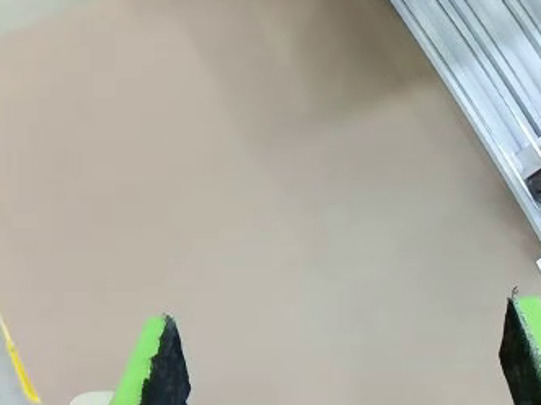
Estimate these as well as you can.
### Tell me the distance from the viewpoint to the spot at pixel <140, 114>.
Roughly 549 millimetres

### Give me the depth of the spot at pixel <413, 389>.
Roughly 527 millimetres

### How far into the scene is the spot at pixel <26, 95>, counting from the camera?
Roughly 534 millimetres

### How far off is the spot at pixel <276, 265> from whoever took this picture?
Roughly 536 millimetres

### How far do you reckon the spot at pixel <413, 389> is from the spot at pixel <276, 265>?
Roughly 175 millimetres

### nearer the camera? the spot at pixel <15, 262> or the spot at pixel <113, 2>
The spot at pixel <15, 262>

